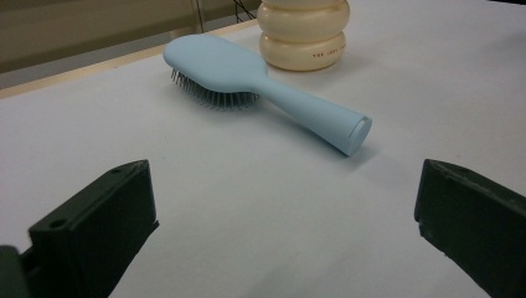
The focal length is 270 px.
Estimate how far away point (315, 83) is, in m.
0.29
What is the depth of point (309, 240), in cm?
15.4
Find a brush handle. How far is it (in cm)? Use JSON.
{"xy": [336, 123], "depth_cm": 19.6}
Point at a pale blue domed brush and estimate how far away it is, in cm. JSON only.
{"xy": [220, 71], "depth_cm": 24.6}
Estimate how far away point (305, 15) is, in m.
0.27
